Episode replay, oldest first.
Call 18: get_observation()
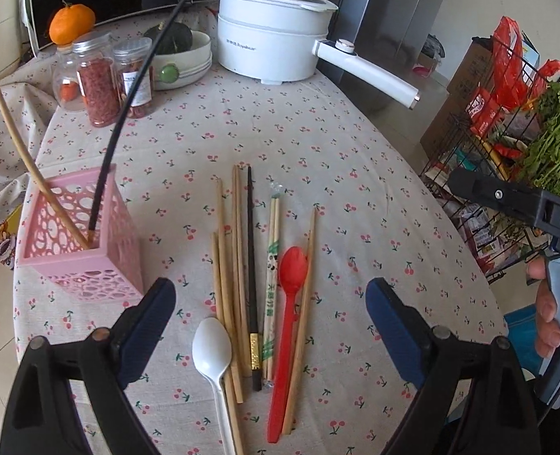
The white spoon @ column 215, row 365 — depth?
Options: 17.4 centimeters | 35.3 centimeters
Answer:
17.4 centimeters
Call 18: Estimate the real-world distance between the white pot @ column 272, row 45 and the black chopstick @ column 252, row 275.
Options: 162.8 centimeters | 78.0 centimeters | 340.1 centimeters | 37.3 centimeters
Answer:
37.3 centimeters
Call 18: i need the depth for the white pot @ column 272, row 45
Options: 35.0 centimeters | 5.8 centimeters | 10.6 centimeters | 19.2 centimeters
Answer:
35.0 centimeters
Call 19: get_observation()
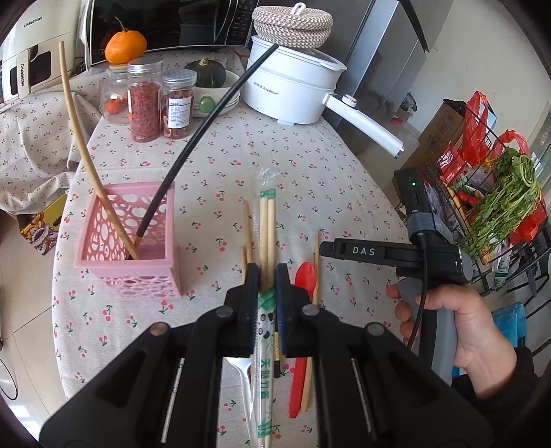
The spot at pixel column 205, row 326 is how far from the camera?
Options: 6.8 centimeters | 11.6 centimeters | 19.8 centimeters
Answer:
6.8 centimeters
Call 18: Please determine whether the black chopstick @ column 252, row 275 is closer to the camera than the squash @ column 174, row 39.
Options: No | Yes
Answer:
Yes
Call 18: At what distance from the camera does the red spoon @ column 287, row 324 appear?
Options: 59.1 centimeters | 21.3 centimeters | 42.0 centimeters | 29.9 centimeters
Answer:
21.3 centimeters
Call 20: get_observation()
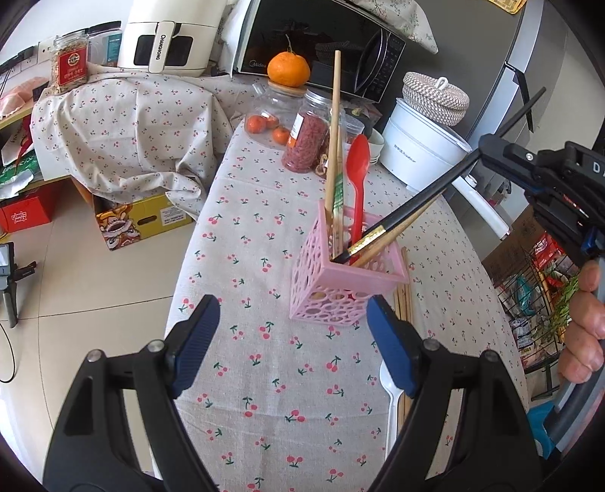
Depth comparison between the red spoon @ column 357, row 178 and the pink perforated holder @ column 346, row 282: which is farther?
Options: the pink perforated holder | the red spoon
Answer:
the red spoon
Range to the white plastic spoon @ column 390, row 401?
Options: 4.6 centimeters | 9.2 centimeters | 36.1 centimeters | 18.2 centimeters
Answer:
18.2 centimeters
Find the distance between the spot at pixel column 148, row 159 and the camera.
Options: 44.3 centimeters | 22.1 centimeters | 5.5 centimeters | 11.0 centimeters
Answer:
44.3 centimeters
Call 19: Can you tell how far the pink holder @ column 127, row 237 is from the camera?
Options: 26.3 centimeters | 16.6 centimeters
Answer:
16.6 centimeters
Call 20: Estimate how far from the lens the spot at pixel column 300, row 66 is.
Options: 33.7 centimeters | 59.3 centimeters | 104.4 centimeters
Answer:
33.7 centimeters
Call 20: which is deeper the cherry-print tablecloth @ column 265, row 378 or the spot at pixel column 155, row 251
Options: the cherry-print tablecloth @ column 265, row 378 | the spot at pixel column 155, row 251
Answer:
the spot at pixel column 155, row 251
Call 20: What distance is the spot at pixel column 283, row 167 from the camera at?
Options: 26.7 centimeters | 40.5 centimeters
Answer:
40.5 centimeters
